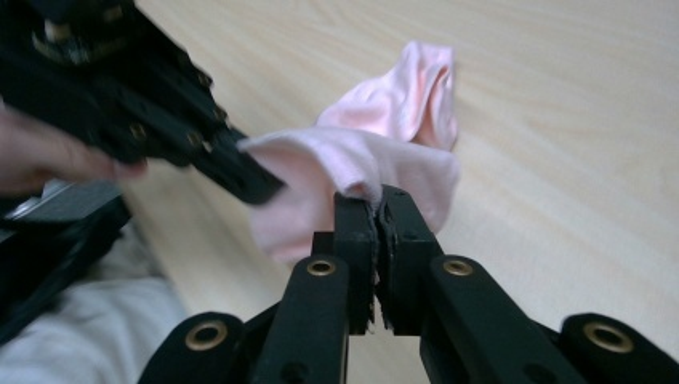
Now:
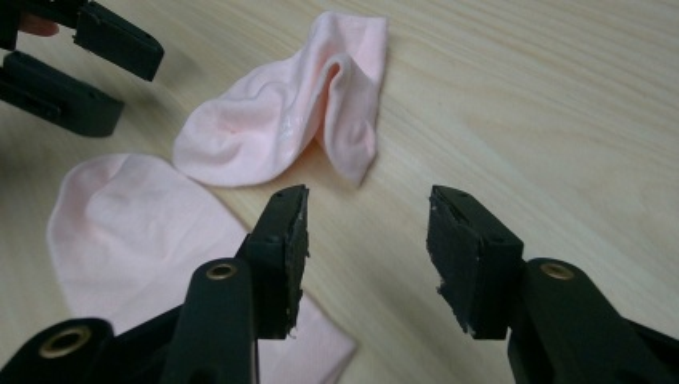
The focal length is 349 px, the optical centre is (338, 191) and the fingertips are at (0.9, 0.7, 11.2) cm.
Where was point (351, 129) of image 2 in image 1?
[446, 114]
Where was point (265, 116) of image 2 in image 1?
[378, 113]
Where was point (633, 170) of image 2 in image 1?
[653, 156]
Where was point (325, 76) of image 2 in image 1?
[436, 76]
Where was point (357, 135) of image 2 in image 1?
[448, 120]
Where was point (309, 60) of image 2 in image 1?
[411, 71]
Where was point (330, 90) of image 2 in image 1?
[437, 86]
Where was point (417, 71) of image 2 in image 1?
[478, 85]
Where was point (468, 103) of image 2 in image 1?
[523, 108]
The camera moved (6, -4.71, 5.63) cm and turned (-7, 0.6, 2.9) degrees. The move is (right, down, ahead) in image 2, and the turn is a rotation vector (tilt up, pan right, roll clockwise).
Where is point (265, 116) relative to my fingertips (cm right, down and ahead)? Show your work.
Same point in image 1: (378, 113)
Lens distortion: small
Without the rotation = (378, 113) rotated by (7, -0.6, -2.9) degrees = (370, 65)
Parallax in x = 370 - 265 = 105 px
Pixels from centre = 370 - 338 = 32 px
Depth = (focal length · move right - pixels from centre · move ahead) / parallax = (349 · 6 - 32 · 5.63) / 105 = (2094 - 180.16) / 105 = 1913.84 / 105 = 18.2 cm
Right of the camera = (x - centre x) · depth / focal length = (265 - 338) · 18.2 / 349 = -3.8 cm
Down from the camera = (y - centre y) · depth / focal length = (116 - 191) · 18.2 / 349 = -3.9 cm
From the fingertips = (right, down, depth) - fingertips = (-3.8, -3.9, 18.2) - (0.9, 0.7, 11.2) = (-4.7, -4.6, 7.0) cm
Is that point where the fingertips would close? no
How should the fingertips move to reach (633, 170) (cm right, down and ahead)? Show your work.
Same point in image 1: (653, 156)
Lens distortion: small
Without the rotation = (653, 156) rotated by (7, -0.6, -2.9) degrees = (650, 97)
Parallax in y = 97 - 170 = -73 px
Pixels from centre = 97 - 191 = -94 px
Depth = (focal length · move down - pixels from centre · move ahead) / parallax = (349 · (-4.71) - (-94) · 5.63) / (-73) = (-1643.79 - (-529.22)) / (-73) = -1114.57 / (-73) = 15.3 cm
Right of the camera ≈ 13.1 cm
Down from the camera ≈ -0.9 cm
From the fingertips = (right, down, depth) - fingertips = (13.1, -0.9, 15.3) - (0.9, 0.7, 11.2) = (12.2, -1.6, 4.1) cm
Is that point where the fingertips would close? no
